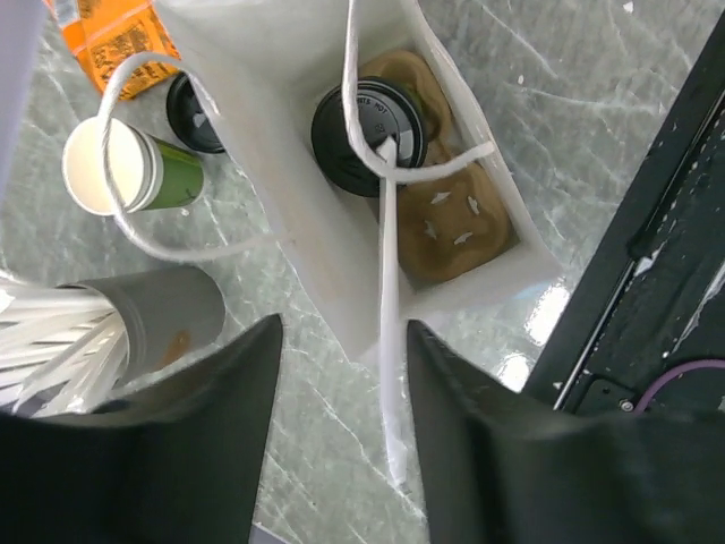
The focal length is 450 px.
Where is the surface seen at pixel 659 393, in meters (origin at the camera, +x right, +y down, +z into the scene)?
(0.287, 0.114, 0.421)

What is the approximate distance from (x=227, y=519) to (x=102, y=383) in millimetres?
332

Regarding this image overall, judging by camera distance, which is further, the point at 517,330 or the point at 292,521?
the point at 292,521

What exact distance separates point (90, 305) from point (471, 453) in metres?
0.438

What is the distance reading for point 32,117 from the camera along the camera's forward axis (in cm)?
57.2

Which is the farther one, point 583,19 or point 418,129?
point 583,19

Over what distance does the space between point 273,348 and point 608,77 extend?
428 millimetres

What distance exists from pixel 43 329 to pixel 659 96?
0.596 m

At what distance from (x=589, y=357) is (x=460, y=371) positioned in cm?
40.7

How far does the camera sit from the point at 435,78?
40.4cm

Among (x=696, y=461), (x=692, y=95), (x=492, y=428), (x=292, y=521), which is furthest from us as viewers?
(x=292, y=521)

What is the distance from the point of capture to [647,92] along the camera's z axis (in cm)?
40.2

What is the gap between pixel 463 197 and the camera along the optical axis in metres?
0.434

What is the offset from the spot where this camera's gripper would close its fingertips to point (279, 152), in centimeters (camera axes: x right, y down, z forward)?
(-4.6, -9.5, 13.1)

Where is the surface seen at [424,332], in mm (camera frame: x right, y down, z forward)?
(18, 16, 127)

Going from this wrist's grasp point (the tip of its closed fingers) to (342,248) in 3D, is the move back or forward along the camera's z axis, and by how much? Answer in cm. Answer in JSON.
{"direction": "forward", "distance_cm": 14.8}

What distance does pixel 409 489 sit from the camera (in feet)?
1.647

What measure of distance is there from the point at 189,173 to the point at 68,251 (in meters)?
0.240

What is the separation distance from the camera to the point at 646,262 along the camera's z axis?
1.369ft

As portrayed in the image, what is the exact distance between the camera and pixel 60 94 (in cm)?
55.8

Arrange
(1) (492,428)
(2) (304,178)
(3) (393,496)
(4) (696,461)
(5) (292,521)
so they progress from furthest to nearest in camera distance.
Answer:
(5) (292,521), (3) (393,496), (2) (304,178), (1) (492,428), (4) (696,461)

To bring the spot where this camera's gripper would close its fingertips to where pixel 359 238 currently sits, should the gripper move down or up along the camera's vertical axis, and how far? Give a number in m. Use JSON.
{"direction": "up", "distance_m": 0.046}

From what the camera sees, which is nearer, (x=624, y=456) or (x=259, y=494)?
(x=624, y=456)

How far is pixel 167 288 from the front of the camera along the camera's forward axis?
458mm

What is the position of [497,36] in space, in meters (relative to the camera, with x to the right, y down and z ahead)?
(0.133, -0.231, 0.427)

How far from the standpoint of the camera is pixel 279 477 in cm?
54.2

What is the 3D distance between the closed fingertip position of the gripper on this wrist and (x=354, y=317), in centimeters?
9.9
